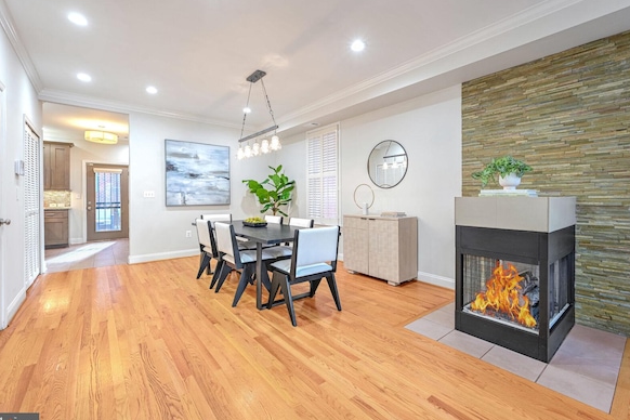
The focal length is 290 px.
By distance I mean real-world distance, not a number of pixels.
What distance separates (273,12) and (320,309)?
2731 millimetres

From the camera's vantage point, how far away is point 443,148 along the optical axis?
3.60 meters

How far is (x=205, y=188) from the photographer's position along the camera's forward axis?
18.8 feet

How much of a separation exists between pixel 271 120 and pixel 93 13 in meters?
3.67

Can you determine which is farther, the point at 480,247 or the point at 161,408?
the point at 480,247

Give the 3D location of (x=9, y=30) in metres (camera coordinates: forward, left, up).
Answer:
(2.56, 2.74, 1.60)

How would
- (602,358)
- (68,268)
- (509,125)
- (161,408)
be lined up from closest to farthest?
(161,408) < (602,358) < (509,125) < (68,268)

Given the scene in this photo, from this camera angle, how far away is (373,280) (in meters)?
3.96

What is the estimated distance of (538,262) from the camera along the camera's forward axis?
2.00 m

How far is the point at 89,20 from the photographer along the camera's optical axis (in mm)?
2508

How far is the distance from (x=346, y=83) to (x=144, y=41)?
239cm

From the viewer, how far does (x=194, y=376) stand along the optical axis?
1.83 m

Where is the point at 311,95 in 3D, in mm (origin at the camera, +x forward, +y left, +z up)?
(4418, 60, 1733)

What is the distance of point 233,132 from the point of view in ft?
20.0

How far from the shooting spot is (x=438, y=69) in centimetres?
311

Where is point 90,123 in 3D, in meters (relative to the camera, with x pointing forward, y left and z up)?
(5.92, 4.61, 1.77)

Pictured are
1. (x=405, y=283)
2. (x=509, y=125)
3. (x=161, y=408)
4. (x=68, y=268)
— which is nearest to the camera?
(x=161, y=408)

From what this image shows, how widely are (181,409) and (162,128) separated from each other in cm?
492

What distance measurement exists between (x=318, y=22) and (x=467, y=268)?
8.04ft

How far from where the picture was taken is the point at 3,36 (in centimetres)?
252

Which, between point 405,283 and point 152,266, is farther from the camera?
point 152,266

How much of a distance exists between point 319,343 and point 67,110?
19.2 feet

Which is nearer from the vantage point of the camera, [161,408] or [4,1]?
[161,408]
